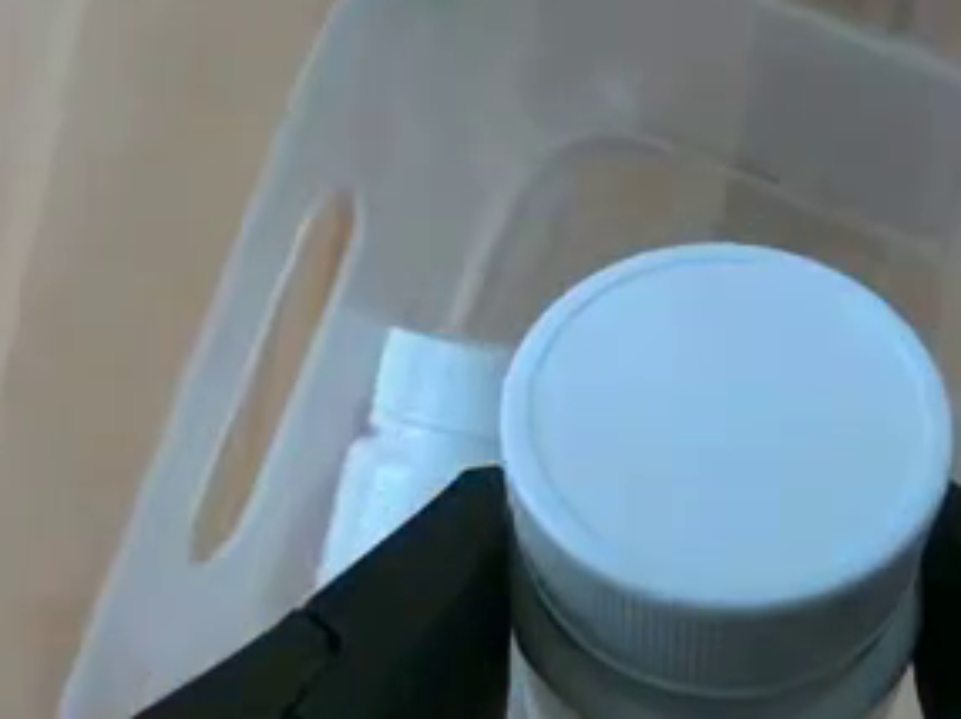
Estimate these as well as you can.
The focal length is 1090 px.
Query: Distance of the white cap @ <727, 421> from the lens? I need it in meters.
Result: 0.084 m
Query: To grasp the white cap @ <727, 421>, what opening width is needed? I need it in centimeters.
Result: 3.4 cm
